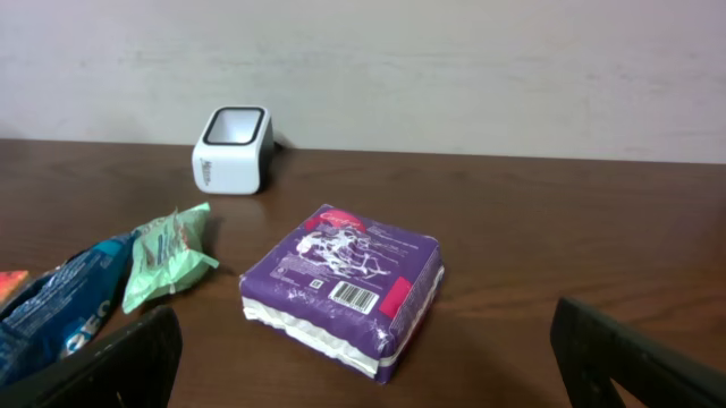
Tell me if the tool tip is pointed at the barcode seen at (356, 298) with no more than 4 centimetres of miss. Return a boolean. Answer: false
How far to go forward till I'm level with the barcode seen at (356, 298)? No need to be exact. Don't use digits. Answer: thirteen centimetres
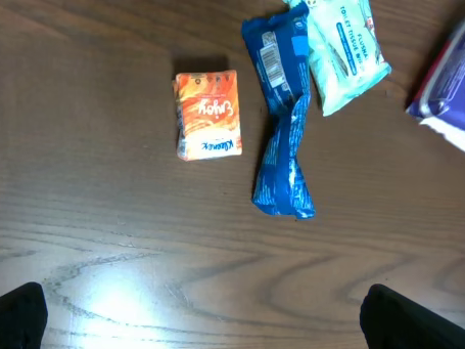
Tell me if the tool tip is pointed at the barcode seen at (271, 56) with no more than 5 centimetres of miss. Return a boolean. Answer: false
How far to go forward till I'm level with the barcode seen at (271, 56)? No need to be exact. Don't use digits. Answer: twenty-four centimetres
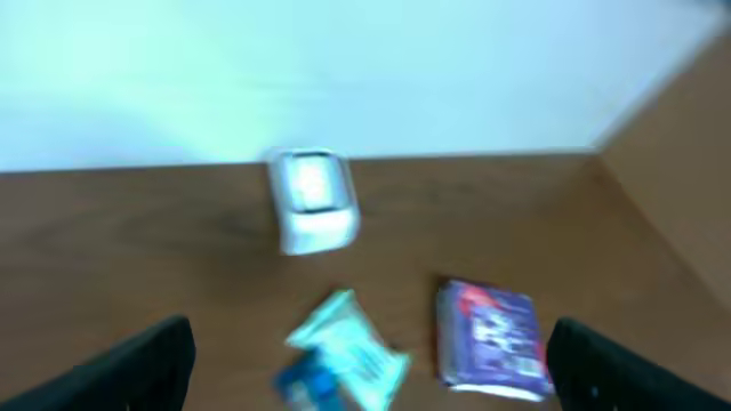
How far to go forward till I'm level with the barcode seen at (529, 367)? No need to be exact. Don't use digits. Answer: twenty-four centimetres
